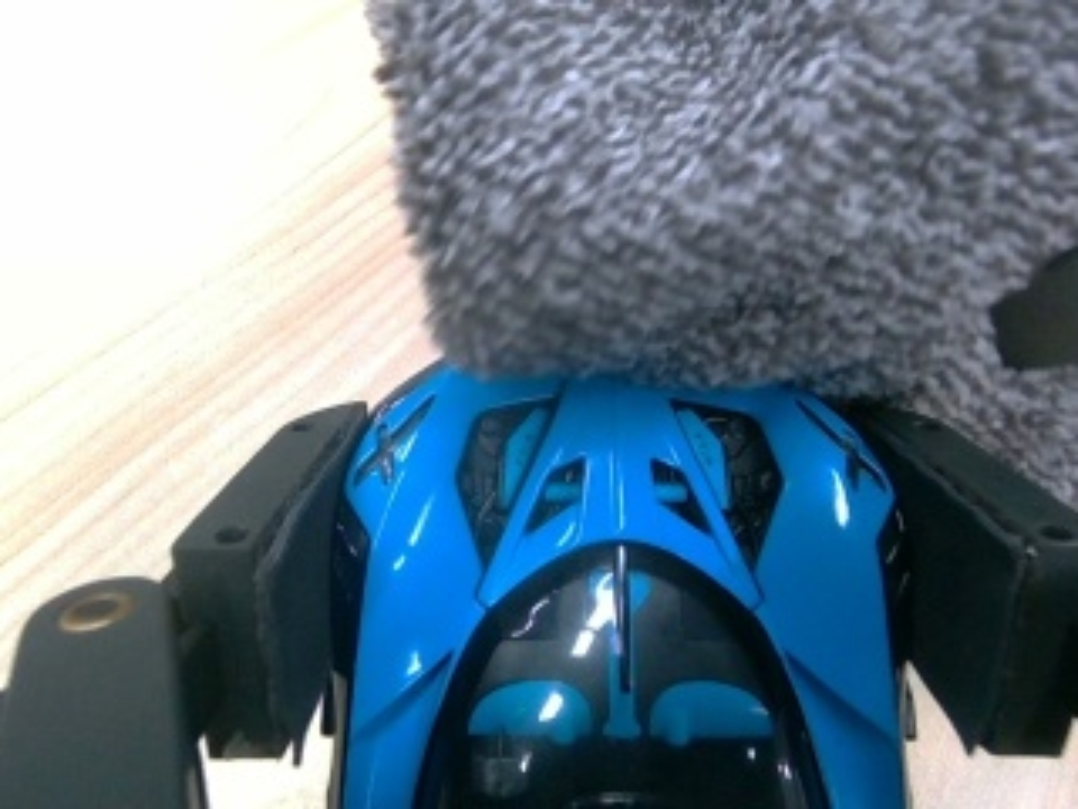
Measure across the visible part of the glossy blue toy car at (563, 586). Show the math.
True size ≈ 5.6 cm
Edge pixels: (338, 586), (887, 586)
Size in pixels = 887 − 338 = 549 px
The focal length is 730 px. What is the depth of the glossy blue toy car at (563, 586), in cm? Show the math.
Depth = focal length × true size ÷ size in pixels = 730 × 5.6 ÷ 549 = 7.4 cm
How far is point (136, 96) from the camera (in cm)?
22.7
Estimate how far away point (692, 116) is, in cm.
7.1
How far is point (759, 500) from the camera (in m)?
0.075
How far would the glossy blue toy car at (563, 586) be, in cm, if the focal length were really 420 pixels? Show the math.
Depth = focal length × true size ÷ size in pixels = 420 × 5.6 ÷ 549 = 4.3 cm
